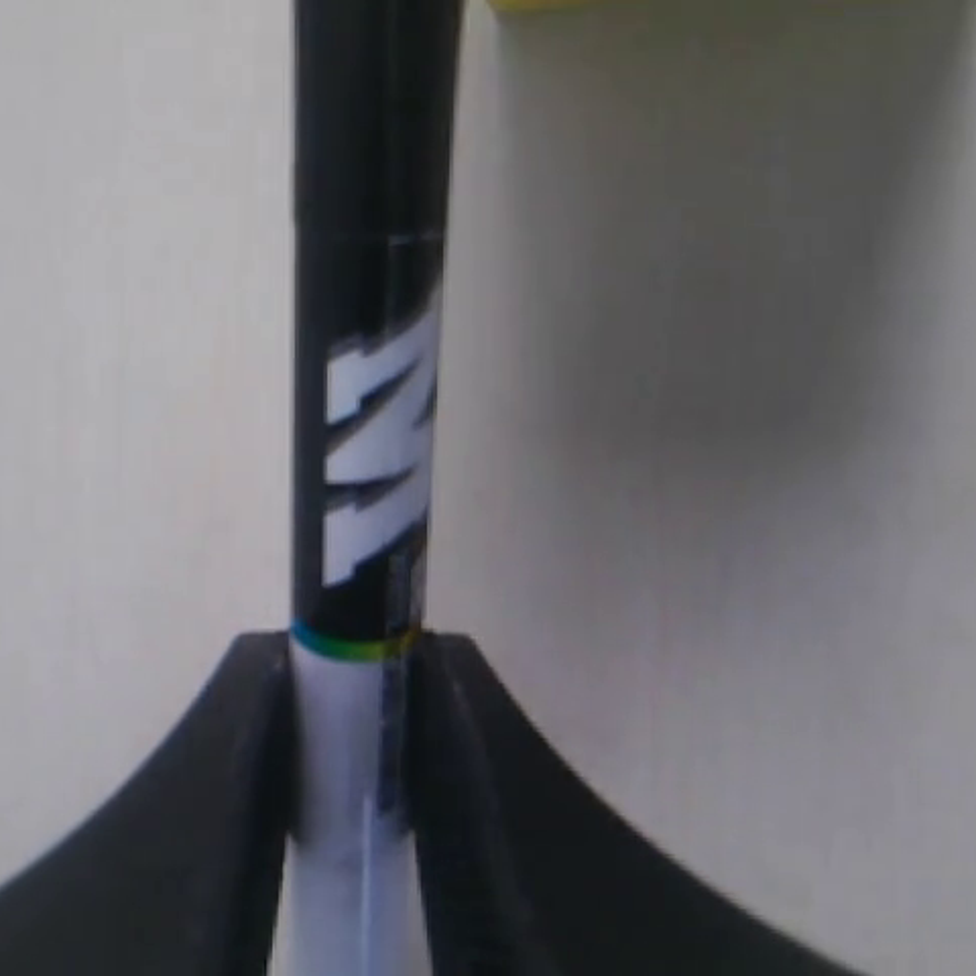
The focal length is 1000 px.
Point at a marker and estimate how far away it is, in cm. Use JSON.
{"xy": [377, 59], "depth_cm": 7.8}
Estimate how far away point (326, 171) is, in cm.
8.2
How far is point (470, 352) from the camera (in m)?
0.144
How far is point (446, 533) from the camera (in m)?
0.149
